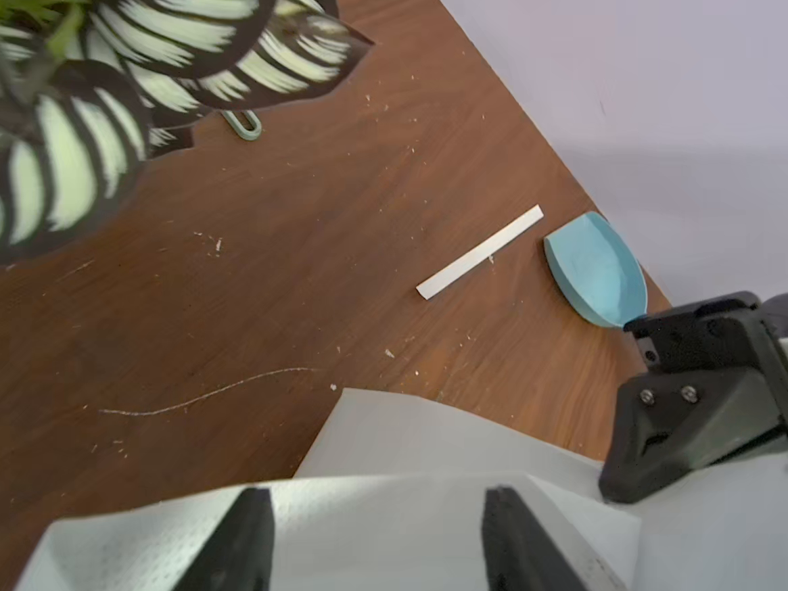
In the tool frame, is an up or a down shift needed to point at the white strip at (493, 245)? down
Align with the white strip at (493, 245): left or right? right
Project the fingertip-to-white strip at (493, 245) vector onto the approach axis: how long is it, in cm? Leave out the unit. 37.3
